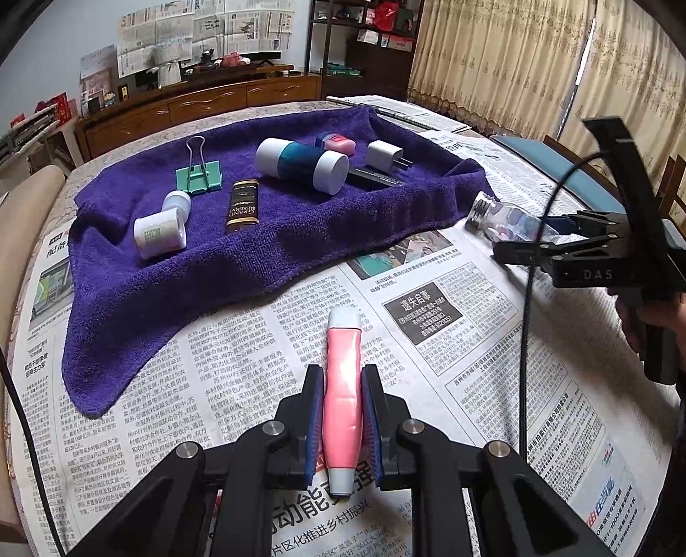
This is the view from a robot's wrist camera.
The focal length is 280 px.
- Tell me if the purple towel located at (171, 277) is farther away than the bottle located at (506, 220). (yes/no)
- No
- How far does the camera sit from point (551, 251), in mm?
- ~155 millimeters
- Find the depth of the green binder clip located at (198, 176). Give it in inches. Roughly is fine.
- ~8 inches
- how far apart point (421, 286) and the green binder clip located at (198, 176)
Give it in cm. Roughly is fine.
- ~20 centimeters
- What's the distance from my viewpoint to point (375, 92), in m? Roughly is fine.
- ~2.25 meters
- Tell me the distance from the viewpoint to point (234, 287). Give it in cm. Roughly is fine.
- ~14 centimeters
